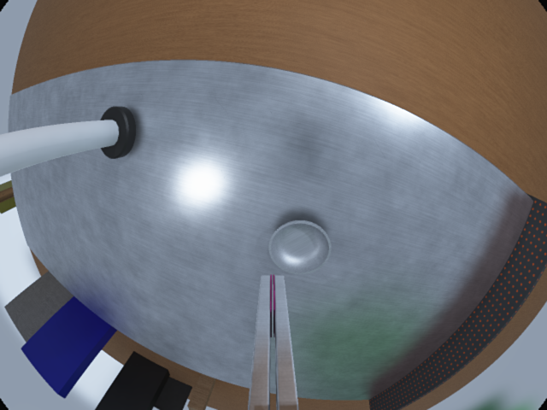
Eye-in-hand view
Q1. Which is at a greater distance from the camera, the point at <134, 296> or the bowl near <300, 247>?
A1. the point at <134, 296>

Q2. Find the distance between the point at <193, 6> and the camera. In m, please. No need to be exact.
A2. 0.64 metres

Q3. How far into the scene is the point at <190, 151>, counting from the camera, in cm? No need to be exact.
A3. 27 centimetres

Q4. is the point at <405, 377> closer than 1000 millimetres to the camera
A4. yes

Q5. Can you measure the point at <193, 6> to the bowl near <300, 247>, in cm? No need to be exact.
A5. 119 centimetres

